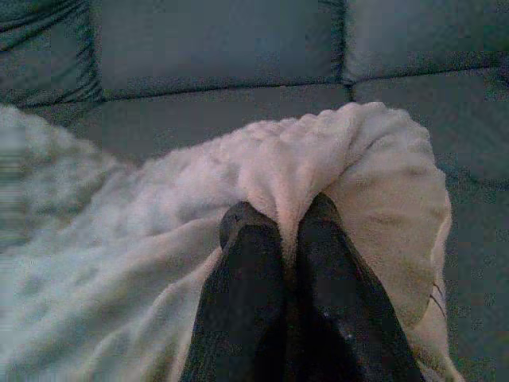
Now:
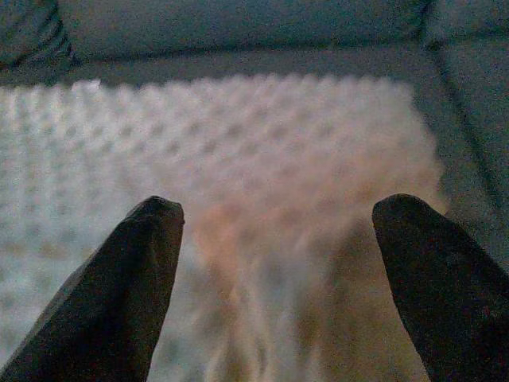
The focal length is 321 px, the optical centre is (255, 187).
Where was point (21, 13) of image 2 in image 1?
[67, 66]
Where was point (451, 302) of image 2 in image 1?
on the gripper
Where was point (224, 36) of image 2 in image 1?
[211, 82]
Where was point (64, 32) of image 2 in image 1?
[98, 75]
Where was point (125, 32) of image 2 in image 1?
[143, 78]
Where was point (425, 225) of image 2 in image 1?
on the gripper
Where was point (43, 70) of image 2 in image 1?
[80, 102]
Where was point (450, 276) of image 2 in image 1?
on the gripper
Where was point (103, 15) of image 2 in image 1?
[129, 67]
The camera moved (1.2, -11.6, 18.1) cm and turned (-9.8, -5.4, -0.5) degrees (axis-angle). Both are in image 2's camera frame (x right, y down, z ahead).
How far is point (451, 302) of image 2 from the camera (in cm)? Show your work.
In image 1: it moves with the camera, so can't triangulate
Depth by eye: about 6.4 cm
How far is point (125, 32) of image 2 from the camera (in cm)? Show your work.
In image 1: (143, 78)
Lens distortion: small
Corrected for the turn = (143, 78) rotated by (9.8, 5.4, 0.5) degrees = (170, 16)
Shift in x = 170 - 125 = 45 px
Pixels from centre = 170 - 255 = -85 px
Depth = (focal length * move right - pixels from centre * move ahead) / shift = (321 * 1.2 - (-85) * 18.1) / 45 = (385.2 - (-1538.5)) / 45 = 1923.7 / 45 = 42.7 cm
